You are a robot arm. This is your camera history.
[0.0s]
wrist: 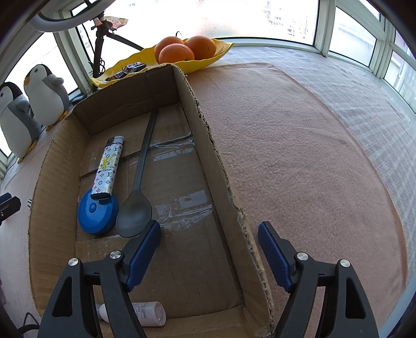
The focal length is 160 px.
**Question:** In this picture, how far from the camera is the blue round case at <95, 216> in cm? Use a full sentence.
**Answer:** Judging by eye, the blue round case at <95, 216> is 11.6 centimetres from the camera.

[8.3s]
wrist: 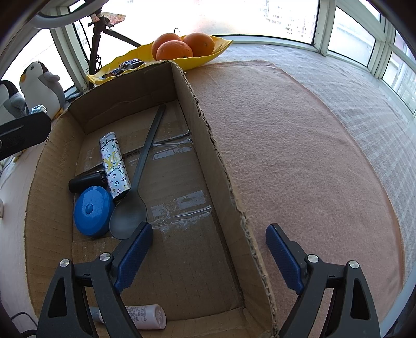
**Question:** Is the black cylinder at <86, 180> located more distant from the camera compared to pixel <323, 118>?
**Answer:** No.

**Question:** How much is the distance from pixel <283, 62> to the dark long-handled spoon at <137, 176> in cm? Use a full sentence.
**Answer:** The segment joining pixel <283, 62> and the dark long-handled spoon at <137, 176> has a length of 40.0 centimetres.

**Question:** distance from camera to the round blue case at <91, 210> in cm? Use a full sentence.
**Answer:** The estimated depth of the round blue case at <91, 210> from the camera is 11.4 centimetres.

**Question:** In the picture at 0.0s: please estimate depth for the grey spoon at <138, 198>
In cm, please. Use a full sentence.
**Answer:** Relative to the camera, the grey spoon at <138, 198> sits at a depth of 13.3 centimetres.

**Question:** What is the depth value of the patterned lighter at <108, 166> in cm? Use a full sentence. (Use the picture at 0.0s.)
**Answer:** Relative to the camera, the patterned lighter at <108, 166> sits at a depth of 13.4 centimetres.

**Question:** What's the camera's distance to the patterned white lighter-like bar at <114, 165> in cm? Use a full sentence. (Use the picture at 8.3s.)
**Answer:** From the lens, the patterned white lighter-like bar at <114, 165> is about 13.4 centimetres away.

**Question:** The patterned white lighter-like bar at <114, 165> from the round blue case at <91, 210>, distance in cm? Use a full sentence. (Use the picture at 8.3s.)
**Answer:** From the patterned white lighter-like bar at <114, 165> to the round blue case at <91, 210> it is 4.8 centimetres.

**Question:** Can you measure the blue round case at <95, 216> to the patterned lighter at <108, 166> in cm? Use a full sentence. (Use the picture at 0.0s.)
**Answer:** The real-world distance between the blue round case at <95, 216> and the patterned lighter at <108, 166> is approximately 5.0 centimetres.

